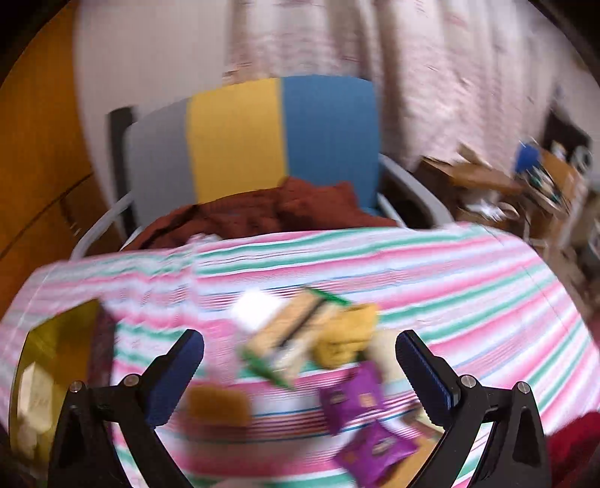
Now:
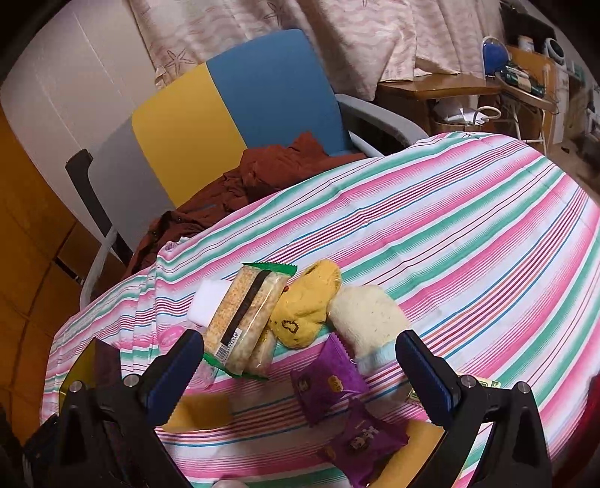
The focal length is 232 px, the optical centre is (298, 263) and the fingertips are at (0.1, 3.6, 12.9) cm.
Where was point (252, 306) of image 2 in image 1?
[306, 324]
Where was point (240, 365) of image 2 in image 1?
[283, 372]
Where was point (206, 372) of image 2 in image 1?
[231, 371]
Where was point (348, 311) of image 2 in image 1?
[377, 347]
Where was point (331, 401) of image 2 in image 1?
[357, 414]
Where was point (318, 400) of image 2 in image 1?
[346, 413]
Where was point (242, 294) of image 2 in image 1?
[300, 311]
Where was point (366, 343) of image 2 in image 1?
[391, 374]
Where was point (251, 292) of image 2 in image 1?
[309, 312]
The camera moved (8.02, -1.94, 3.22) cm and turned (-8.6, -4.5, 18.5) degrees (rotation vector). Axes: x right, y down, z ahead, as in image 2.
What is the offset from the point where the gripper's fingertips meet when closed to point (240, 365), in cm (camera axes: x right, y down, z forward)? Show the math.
Match in image 1: (283, 372)
Lens distortion: too large to triangulate
Estimated depth ≈ 17.2 cm
Right of the camera ≈ -4.8 cm
Down from the camera ≈ 8.3 cm
From the fingertips = (right, down, depth) - fingertips = (-4.8, 8.3, 17.2) - (0.1, 3.6, 12.9) = (-4.9, 4.7, 4.3) cm
Is that point where the fingertips would close? no
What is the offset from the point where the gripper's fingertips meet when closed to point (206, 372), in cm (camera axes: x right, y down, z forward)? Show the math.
Match in image 1: (231, 371)
Lens distortion: too large to triangulate
Estimated depth ≈ 21.6 cm
Right of the camera ≈ -10.0 cm
Down from the camera ≈ 11.8 cm
From the fingertips = (right, down, depth) - fingertips = (-10.0, 11.8, 21.6) - (0.1, 3.6, 12.9) = (-10.1, 8.2, 8.7) cm
Is that point where the fingertips would close? no
